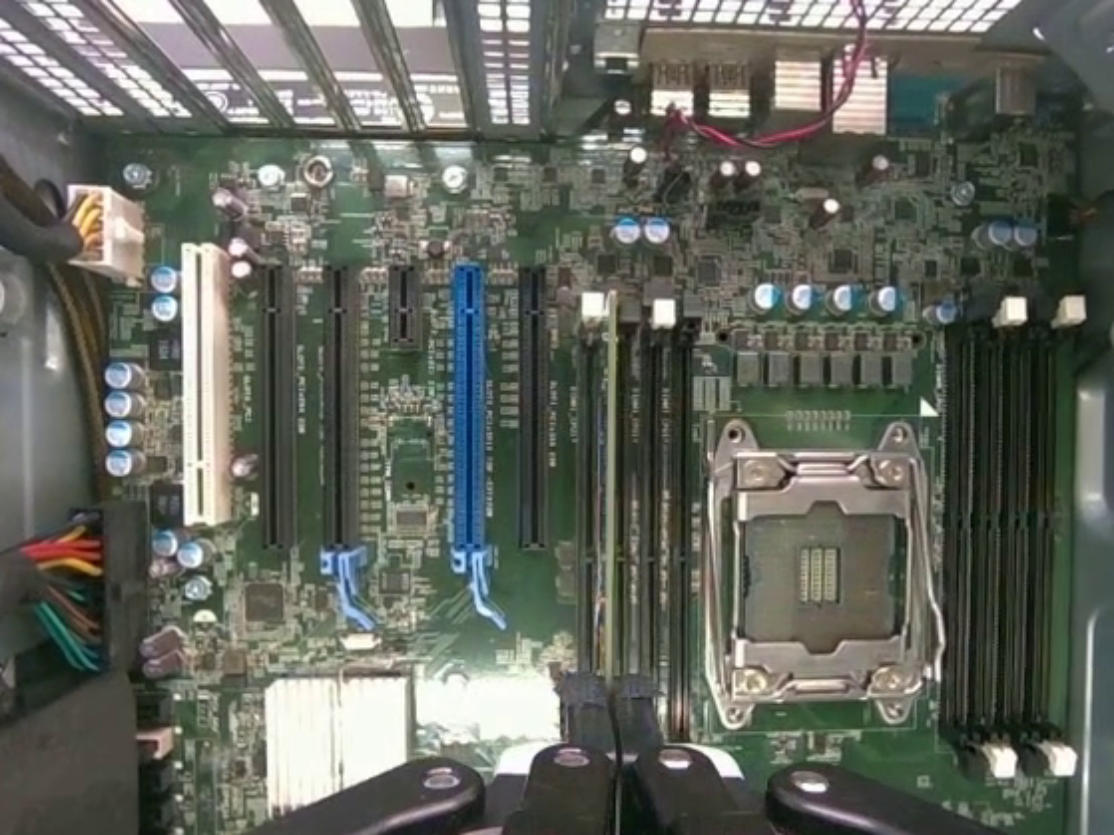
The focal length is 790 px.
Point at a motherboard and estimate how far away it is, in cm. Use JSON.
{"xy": [489, 423], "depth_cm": 25.6}
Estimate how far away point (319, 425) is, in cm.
25.3
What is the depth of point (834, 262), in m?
0.262
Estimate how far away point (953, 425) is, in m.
0.262
